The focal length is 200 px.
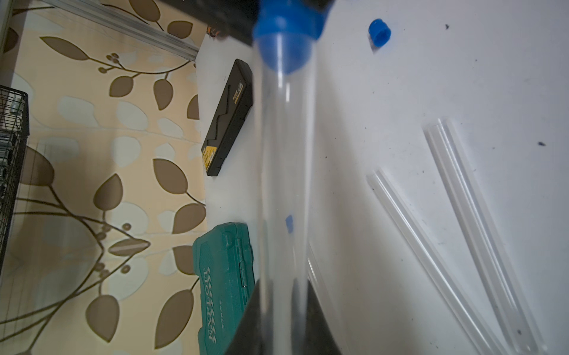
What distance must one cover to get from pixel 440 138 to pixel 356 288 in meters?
0.15

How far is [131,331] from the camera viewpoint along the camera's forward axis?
418 millimetres

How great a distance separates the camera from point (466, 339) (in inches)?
5.52

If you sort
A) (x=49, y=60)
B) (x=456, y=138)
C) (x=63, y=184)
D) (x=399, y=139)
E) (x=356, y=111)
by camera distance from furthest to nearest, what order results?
(x=49, y=60) > (x=63, y=184) > (x=356, y=111) > (x=399, y=139) > (x=456, y=138)

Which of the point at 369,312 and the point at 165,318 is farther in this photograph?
the point at 165,318

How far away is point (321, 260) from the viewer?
0.789ft

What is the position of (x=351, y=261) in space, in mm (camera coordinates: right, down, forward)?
(71, 84, 210)

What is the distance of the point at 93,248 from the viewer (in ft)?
1.38

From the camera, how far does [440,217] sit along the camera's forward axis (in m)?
0.15

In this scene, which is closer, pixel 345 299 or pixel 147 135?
pixel 345 299

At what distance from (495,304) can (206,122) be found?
62.2 cm

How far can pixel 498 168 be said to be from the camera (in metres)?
0.13

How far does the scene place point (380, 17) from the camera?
196 mm

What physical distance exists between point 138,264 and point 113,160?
9.64 inches

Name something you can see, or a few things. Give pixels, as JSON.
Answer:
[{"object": "tube", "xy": [282, 172]}]

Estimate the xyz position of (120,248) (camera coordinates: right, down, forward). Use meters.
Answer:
(-0.369, 0.150, 0.446)

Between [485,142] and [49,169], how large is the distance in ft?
2.27

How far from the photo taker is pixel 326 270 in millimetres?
234
